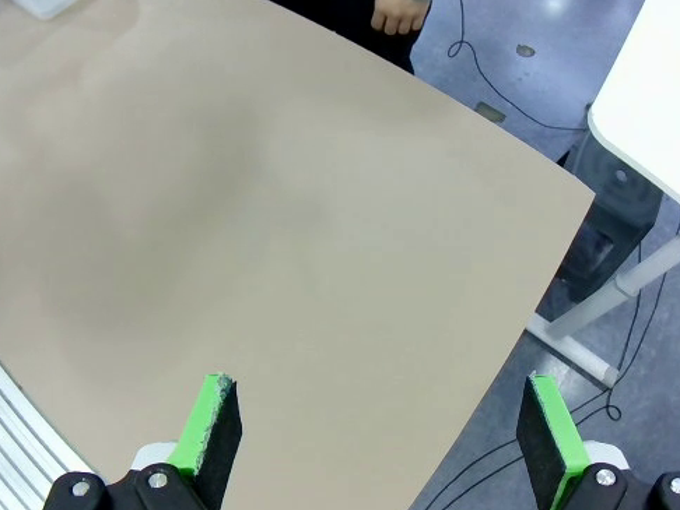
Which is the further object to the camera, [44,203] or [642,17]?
[642,17]

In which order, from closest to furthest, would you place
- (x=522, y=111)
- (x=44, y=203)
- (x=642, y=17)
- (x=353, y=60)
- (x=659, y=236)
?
(x=44, y=203) → (x=353, y=60) → (x=642, y=17) → (x=659, y=236) → (x=522, y=111)

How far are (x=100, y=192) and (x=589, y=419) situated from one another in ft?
4.585

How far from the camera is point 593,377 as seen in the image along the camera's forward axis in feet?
4.501

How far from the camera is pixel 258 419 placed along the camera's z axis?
46.2 cm

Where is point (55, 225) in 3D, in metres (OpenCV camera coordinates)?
(-0.337, -0.036, 0.535)

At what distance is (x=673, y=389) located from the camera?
1352 millimetres

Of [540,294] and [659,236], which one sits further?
[659,236]

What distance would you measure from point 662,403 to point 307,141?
1.432m

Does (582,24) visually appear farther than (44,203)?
Yes

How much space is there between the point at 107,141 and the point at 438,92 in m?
0.429

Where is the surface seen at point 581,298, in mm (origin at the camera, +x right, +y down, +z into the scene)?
(756, 135, 1464)

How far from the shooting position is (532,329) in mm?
1403

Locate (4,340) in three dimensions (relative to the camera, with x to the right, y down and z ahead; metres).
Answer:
(-0.378, 0.094, 0.478)

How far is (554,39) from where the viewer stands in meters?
1.943

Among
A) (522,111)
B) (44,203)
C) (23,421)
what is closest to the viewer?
(23,421)

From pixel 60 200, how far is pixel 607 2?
262.2cm

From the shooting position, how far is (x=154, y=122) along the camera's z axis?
59.5 centimetres

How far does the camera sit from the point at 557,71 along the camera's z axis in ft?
6.106

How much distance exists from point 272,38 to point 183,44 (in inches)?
4.98

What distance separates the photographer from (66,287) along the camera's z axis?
0.506 meters

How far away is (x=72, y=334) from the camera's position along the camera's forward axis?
0.485m

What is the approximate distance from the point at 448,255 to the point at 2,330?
1.675ft
